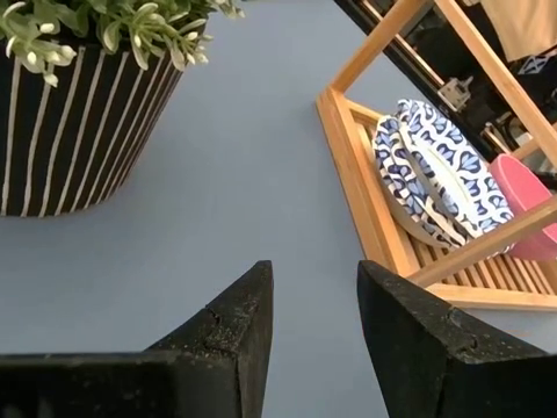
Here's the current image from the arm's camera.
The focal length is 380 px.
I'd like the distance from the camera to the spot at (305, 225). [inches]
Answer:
Depth: 12.4 in.
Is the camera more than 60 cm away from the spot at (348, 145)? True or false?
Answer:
False.
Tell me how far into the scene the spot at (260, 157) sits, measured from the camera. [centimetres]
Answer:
33.1 cm from the camera.
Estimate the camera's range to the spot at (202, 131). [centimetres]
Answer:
Roughly 30.9 cm from the viewpoint.
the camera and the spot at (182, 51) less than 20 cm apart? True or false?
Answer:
True.
